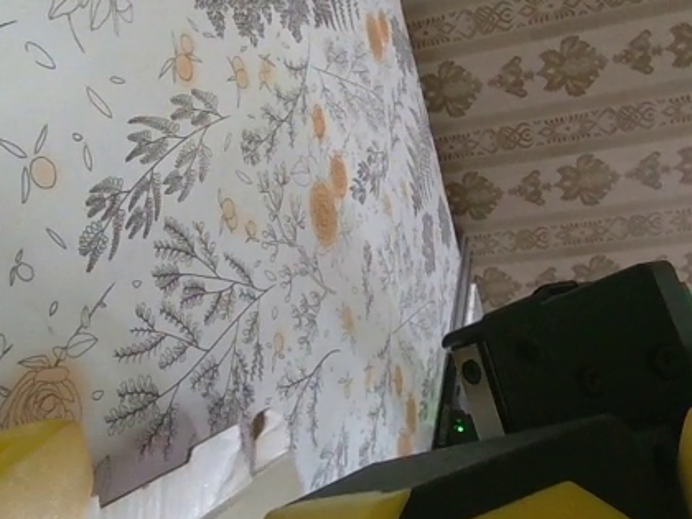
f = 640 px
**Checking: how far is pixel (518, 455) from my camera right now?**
It's about 3.5 inches away.

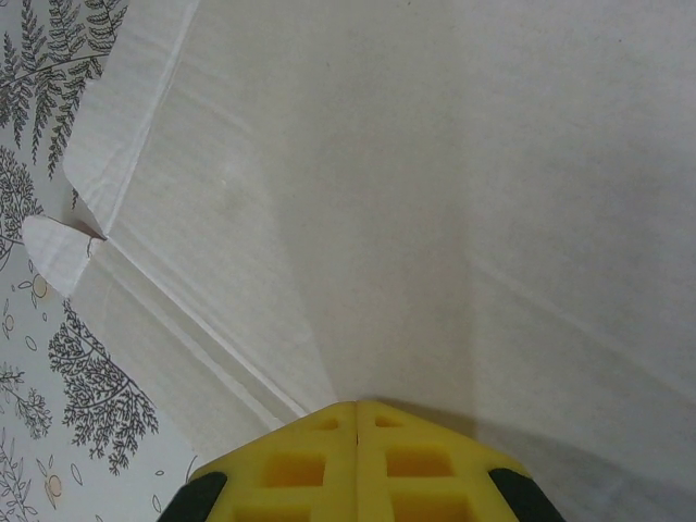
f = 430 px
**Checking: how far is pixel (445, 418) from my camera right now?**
It's about 3.5 inches away.

